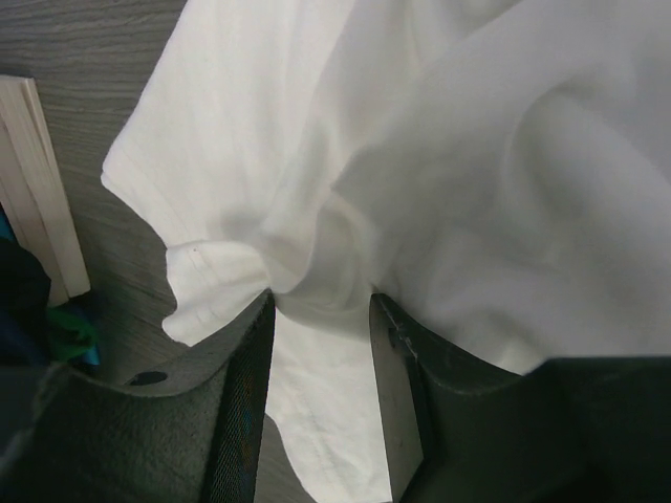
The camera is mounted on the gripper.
In the camera image, with column numbers increasing rightward, does the book at [34, 198] have a larger or smaller column number than the gripper?
smaller
For someone being photographed and looking back at this camera, is the book at [34, 198] on their left or right?
right
